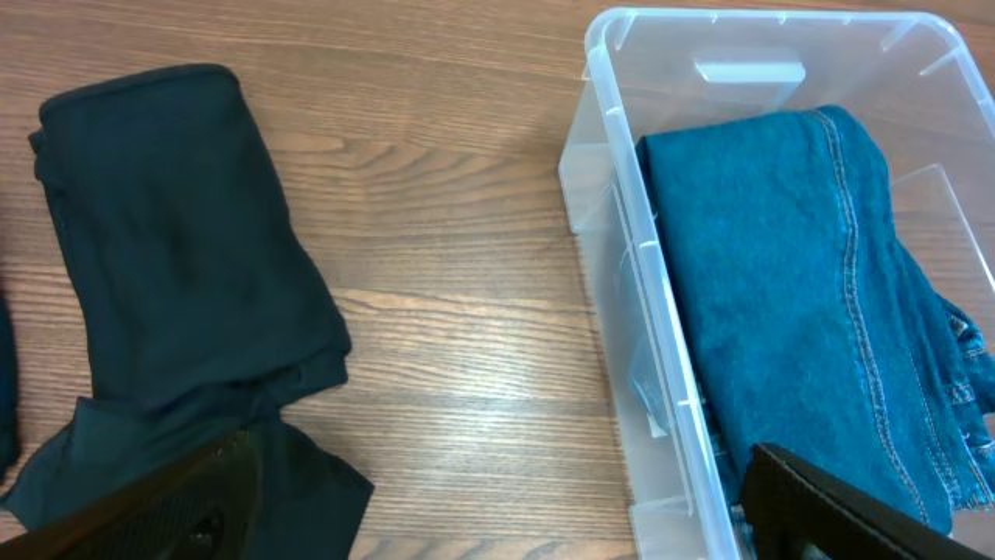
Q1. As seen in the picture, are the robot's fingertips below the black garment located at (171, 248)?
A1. yes

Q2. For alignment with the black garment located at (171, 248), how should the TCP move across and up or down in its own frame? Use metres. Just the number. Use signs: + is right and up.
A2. (-0.20, -0.04)

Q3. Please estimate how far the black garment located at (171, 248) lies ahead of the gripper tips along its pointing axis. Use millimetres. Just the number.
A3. 207

